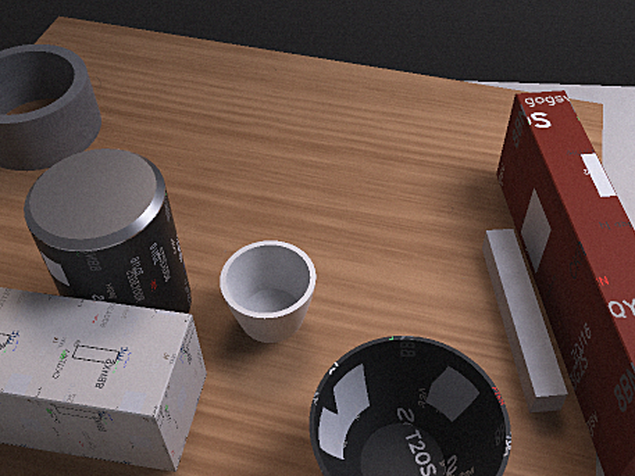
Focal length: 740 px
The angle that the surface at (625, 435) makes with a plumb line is 0 degrees.
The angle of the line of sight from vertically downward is 39 degrees.
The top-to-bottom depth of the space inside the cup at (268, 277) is 3.6 centimeters.
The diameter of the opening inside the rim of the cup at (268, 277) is 5.1 centimeters.
